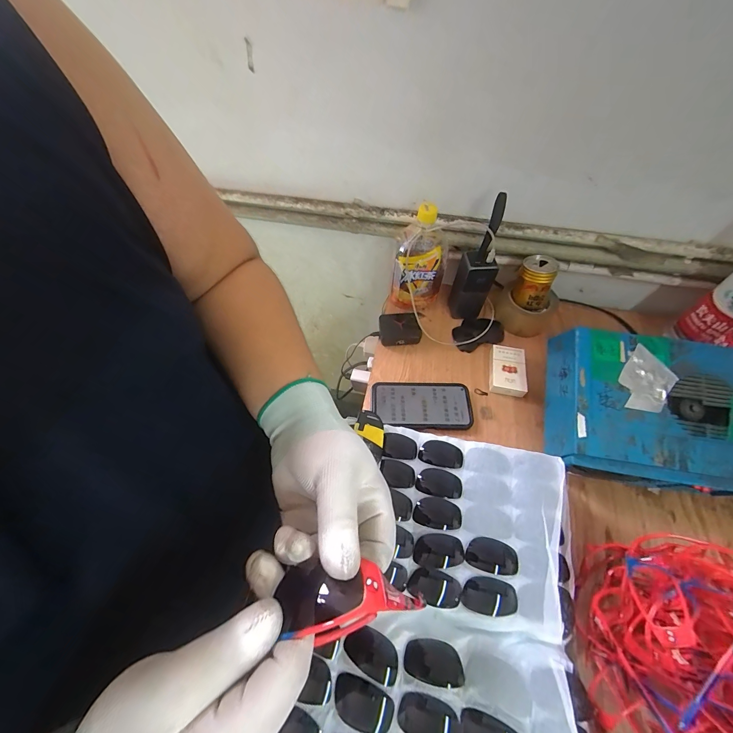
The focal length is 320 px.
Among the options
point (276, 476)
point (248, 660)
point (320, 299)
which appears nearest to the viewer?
point (248, 660)

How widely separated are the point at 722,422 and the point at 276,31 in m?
0.783

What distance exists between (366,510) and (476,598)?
0.243m

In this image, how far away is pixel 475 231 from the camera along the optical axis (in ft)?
1.908

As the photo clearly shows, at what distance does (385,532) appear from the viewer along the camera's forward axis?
214 mm

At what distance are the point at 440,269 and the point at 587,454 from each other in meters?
0.363

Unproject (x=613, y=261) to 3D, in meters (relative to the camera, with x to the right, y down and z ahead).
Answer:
(0.448, -0.191, 0.581)

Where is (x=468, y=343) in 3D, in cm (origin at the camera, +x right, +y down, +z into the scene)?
(19.3, -4.4, 60.6)

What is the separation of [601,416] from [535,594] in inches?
9.27

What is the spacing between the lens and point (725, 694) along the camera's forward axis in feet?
0.930

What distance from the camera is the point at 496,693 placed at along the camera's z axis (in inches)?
11.46

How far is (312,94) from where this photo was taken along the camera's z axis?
47.8 cm

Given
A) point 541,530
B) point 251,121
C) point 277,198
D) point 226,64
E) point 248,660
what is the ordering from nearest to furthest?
point 248,660 → point 541,530 → point 226,64 → point 251,121 → point 277,198

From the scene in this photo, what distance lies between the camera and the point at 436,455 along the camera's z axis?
43.7 centimetres

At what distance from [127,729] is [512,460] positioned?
39.5 cm

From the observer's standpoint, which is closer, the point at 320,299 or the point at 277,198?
the point at 277,198

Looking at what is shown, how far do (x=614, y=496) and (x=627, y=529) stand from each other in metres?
0.044

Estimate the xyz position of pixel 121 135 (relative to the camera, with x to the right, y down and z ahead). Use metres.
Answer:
(-0.149, -0.141, 0.195)

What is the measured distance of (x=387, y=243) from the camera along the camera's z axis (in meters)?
0.630

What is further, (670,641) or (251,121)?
(251,121)

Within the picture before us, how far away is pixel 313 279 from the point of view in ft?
2.593

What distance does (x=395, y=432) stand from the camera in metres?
0.423

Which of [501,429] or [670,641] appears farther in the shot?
[501,429]
